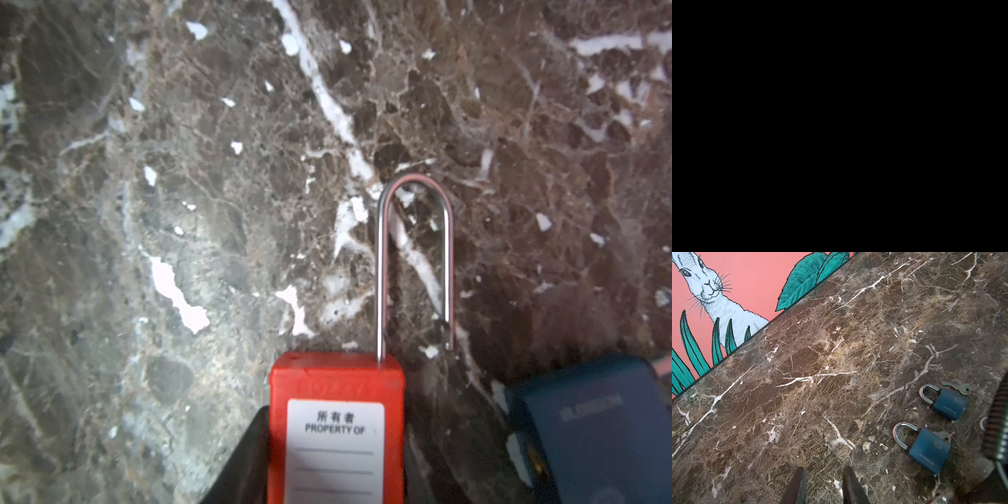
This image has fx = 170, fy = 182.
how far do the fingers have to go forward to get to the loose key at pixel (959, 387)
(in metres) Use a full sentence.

The along-axis distance from the fingertips to the loose key at pixel (959, 387) works out to 0.175 metres.

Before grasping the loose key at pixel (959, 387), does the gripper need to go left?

nope

